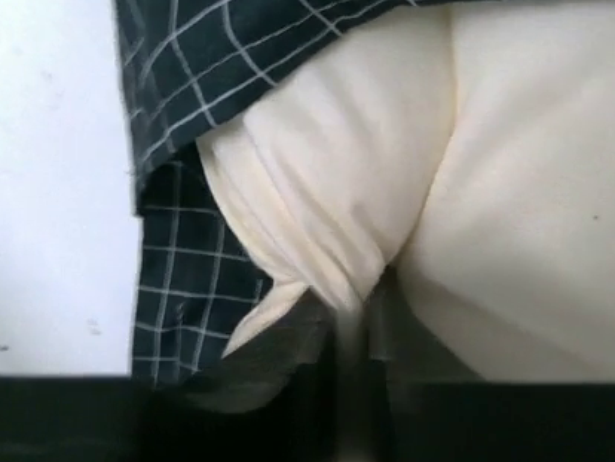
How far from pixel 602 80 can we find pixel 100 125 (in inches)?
9.45

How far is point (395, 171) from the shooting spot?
0.138 metres

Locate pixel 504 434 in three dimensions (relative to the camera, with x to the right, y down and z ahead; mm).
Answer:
(11, 11, 31)

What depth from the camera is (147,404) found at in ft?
0.115

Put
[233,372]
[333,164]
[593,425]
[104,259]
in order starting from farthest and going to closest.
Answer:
[104,259], [333,164], [233,372], [593,425]

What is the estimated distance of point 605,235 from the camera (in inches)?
5.28

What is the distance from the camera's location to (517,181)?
13.7cm

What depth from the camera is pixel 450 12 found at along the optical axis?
0.136m

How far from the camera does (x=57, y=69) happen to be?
0.994ft

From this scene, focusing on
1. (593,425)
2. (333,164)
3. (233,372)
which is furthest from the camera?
(333,164)

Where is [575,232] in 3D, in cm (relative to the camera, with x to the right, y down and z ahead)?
(6.5, 0.0, 13.6)

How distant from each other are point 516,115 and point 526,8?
0.025 metres

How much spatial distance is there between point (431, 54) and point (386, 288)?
5.7 cm

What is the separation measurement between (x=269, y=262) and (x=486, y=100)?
64mm

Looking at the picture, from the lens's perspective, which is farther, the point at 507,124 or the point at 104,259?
the point at 104,259

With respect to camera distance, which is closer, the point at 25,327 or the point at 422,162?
the point at 422,162

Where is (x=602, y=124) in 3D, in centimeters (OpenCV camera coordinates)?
(6.9, -2.5, 12.9)

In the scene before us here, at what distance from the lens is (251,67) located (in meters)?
0.134

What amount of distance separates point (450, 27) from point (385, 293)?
67mm

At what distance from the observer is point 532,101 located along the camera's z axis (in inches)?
5.19

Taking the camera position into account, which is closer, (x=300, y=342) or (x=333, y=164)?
(x=300, y=342)

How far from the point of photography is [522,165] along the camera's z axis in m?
0.136

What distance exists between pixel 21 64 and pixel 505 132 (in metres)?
0.270
